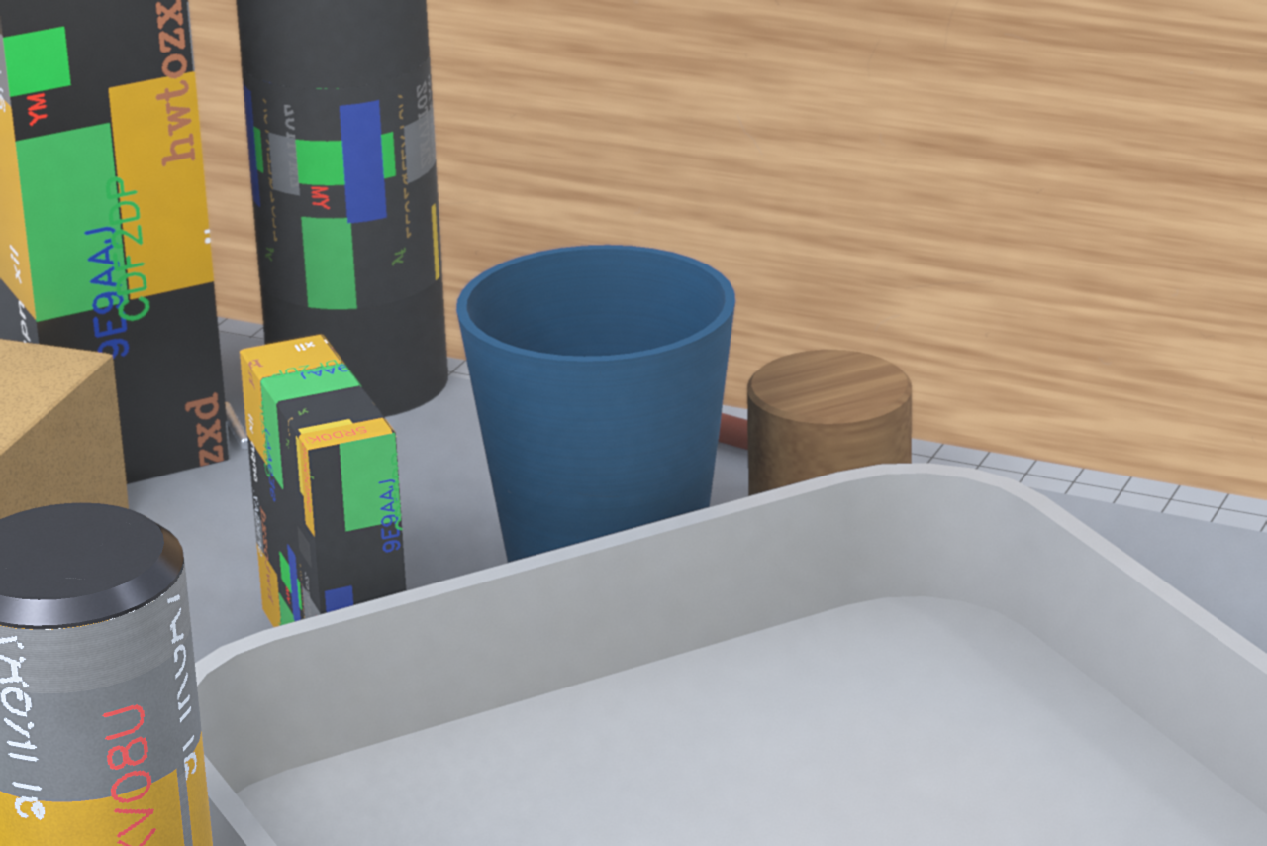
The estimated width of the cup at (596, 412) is 7 centimeters.
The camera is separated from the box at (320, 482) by 92 centimeters.
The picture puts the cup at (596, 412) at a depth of 95 centimeters.
